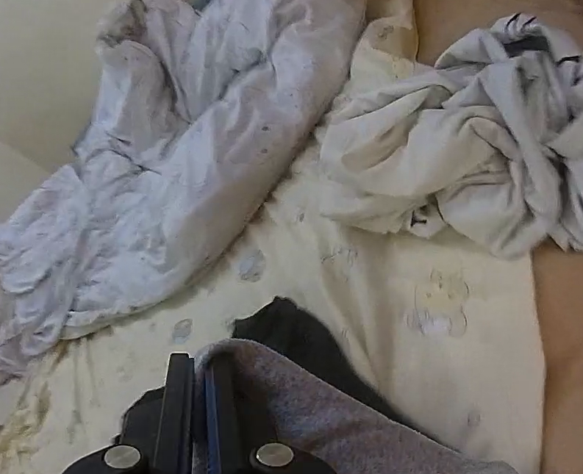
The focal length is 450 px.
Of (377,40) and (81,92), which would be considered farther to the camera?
(81,92)

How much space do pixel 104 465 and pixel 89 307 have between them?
3.039 ft

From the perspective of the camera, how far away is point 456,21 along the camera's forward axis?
51.9cm

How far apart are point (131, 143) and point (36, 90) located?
632 millimetres

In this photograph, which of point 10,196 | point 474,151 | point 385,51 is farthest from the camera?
point 10,196

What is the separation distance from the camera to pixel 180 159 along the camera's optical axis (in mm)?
698

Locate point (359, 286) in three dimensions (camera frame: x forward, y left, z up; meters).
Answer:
(0.408, -0.063, -0.045)

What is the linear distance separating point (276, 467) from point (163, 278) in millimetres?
661

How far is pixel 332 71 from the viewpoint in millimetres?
607

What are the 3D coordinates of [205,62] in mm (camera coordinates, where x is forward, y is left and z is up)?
(843, 160, 348)

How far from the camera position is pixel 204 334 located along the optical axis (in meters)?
0.588

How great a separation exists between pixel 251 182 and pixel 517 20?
40.7 centimetres

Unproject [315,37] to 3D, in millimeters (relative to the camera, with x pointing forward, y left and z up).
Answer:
(611, -44, 286)

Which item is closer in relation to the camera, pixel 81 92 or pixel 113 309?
pixel 113 309

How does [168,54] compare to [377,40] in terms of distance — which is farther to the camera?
[168,54]

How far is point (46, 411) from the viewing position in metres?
0.906

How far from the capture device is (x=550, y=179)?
0.268 m

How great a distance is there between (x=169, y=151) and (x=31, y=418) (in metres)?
0.775

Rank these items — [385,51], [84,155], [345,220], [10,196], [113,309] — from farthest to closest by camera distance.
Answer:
[10,196], [84,155], [113,309], [385,51], [345,220]

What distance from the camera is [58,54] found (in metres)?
1.185

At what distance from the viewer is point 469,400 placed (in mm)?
280

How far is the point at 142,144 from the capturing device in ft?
3.360

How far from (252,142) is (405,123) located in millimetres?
292
